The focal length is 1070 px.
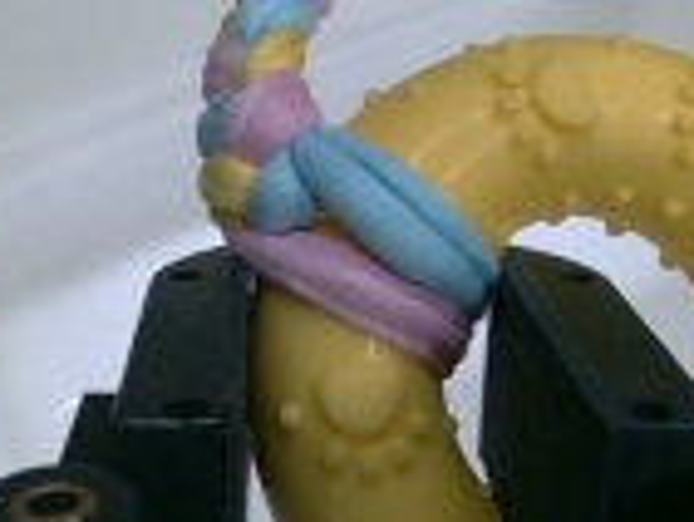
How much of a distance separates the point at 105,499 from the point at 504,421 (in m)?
0.040

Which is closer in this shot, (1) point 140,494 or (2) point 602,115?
(1) point 140,494

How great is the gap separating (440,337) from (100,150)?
8.68 inches

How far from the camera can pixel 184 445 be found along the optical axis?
7.5 centimetres

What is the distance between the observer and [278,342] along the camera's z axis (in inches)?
3.85

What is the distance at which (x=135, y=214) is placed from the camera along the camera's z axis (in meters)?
0.297

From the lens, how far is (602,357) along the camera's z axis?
0.279 feet

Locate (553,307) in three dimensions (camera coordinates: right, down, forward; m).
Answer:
(0.017, 0.004, 0.092)

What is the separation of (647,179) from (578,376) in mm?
29

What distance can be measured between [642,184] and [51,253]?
214mm

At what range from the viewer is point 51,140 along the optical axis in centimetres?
29.3

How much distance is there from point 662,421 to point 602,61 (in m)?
0.040

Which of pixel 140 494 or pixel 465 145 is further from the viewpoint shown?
pixel 465 145

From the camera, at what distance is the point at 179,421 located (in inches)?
2.96

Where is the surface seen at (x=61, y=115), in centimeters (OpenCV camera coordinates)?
(-7.9, -4.0, 29.0)

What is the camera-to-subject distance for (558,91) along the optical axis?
0.329ft

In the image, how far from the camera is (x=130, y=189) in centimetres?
29.9

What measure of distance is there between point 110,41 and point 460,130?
0.648 feet

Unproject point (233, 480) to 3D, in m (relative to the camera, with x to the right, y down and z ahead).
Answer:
(-0.008, 0.016, 0.077)

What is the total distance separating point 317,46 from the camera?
0.324 m
